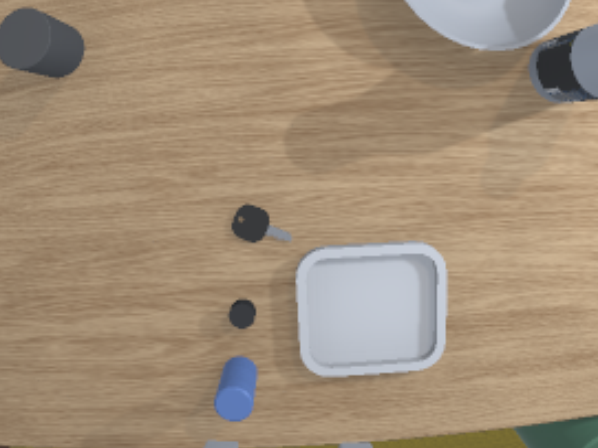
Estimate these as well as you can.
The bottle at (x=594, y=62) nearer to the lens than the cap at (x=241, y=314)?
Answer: Yes
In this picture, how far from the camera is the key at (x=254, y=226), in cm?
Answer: It's about 41.8 cm away.
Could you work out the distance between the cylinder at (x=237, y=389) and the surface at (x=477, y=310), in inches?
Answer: Straight line: 7.7 in.
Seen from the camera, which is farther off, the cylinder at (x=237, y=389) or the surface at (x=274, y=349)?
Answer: The surface at (x=274, y=349) is deeper.
